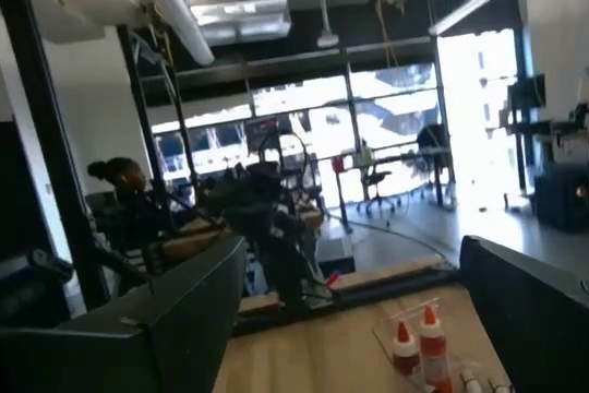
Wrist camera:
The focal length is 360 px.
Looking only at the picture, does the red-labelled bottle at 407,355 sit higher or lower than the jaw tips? lower
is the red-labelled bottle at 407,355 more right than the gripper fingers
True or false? true
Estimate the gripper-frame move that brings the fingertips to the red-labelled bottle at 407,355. 0.086 m right, 0.281 m down, 0.244 m forward
